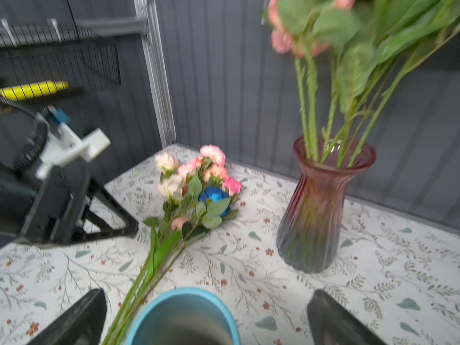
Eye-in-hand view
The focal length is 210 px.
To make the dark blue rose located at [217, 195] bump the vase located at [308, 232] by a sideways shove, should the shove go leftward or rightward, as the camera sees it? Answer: Rightward.
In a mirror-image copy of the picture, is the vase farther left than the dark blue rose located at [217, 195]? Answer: Yes.
